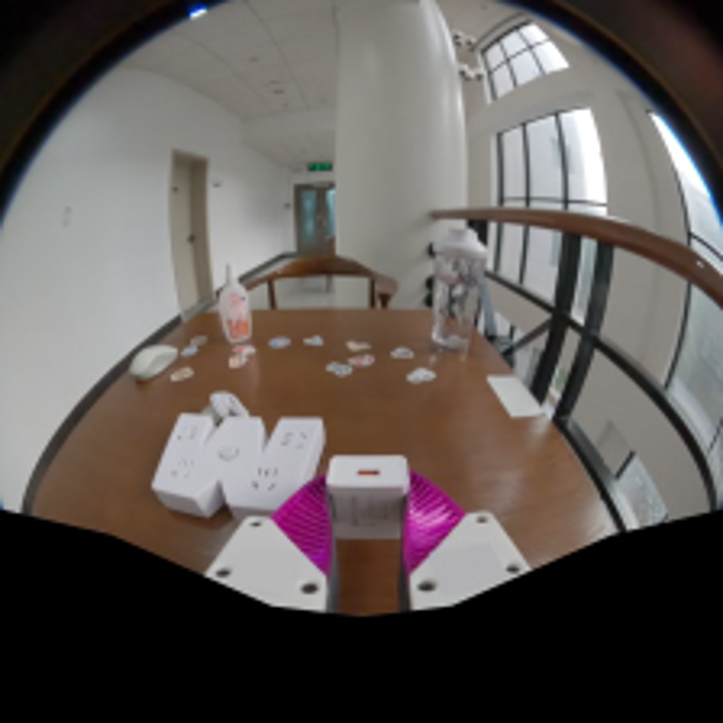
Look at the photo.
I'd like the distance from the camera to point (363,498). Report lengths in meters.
I'd say 0.127 m.
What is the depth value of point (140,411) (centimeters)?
It's 30.3 cm away.
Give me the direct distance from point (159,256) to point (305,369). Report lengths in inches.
114.8 in or so.
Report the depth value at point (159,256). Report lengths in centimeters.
Its depth is about 221.3 cm.
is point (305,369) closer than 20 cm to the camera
No
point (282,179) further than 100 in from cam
Yes
